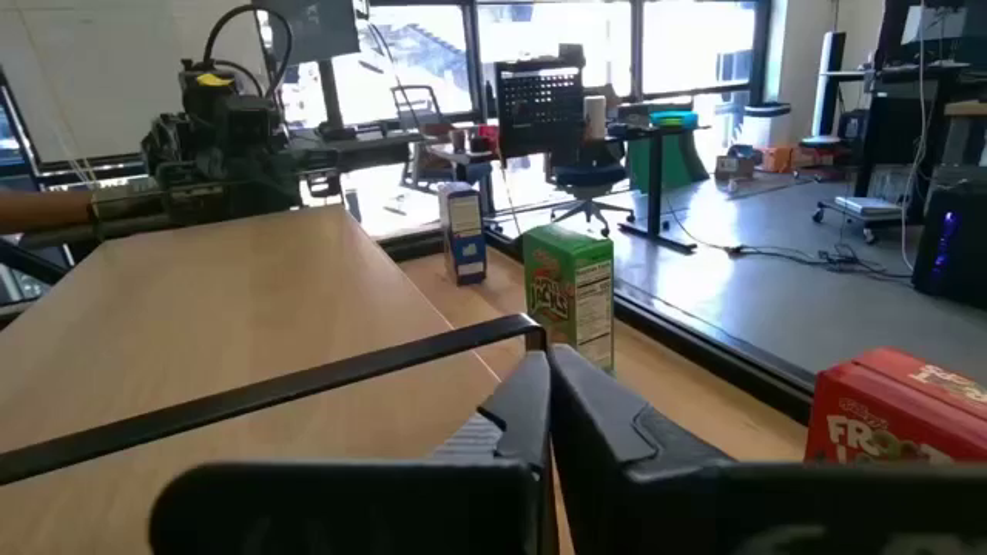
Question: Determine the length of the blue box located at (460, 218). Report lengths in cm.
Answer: I'd put the blue box located at (460, 218) at 13.4 centimeters.

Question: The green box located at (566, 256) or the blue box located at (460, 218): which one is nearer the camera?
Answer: I'd say the green box.

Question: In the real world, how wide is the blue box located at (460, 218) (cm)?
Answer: About 5.0 centimeters, judging by the image.

